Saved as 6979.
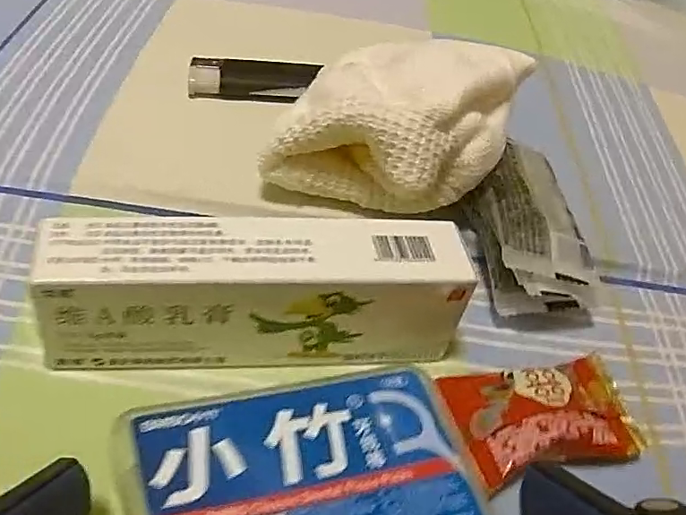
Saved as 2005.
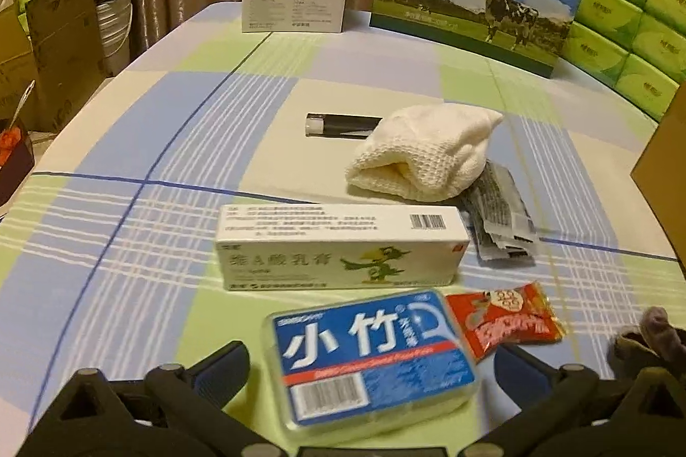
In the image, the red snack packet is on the right.
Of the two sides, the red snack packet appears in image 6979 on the right.
